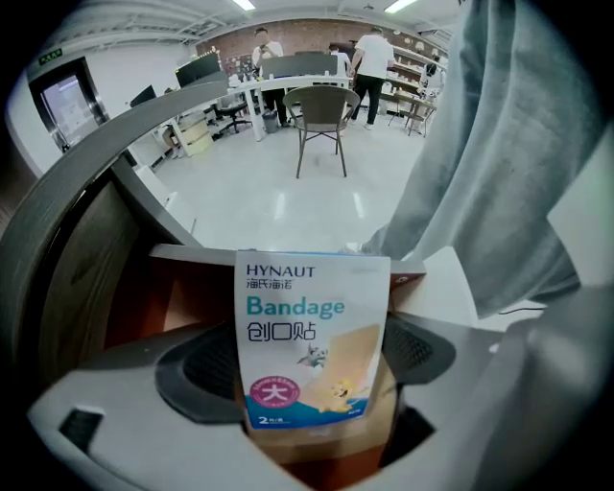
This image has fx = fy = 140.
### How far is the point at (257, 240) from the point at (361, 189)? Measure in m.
0.915 m

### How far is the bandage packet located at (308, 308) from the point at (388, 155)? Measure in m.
2.028 m

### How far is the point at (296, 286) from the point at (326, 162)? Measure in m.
1.567 m

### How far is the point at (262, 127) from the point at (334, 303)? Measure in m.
2.603 m

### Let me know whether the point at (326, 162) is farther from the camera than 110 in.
nope

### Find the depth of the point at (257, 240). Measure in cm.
92.4 cm

